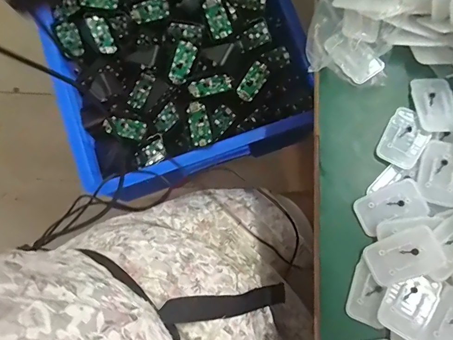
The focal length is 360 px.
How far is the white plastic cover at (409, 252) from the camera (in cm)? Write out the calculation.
Edge pixels: (370, 272), (438, 242)
Physical size ≈ 7.6 cm
Apparent size = √((438 − 370)² + (272 − 242)²) = 74 px
Depth = focal length × physical size ÷ apparent size = 360 × 7.6 ÷ 74 = 37.0 cm
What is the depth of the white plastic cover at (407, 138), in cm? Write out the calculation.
Edge pixels: (414, 112), (385, 161)
Physical size ≈ 6.5 cm
Apparent size = √((414 − 385)² + (161 − 112)²) = 57 px
Depth = focal length × physical size ÷ apparent size = 360 × 6.5 ÷ 57 = 41.1 cm
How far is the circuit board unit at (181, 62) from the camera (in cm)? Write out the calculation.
Edge pixels: (189, 42), (175, 84)
Physical size ≈ 6.9 cm
Apparent size = √((189 − 175)² + (84 − 42)²) = 44 px
Depth = focal length × physical size ÷ apparent size = 360 × 6.9 ÷ 44 = 56.5 cm
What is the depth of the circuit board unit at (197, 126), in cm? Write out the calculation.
Edge pixels: (195, 101), (203, 146)
Physical size ≈ 6.9 cm
Apparent size = √((203 − 195)² + (146 − 101)²) = 46 px
Depth = focal length × physical size ÷ apparent size = 360 × 6.9 ÷ 46 = 54.0 cm
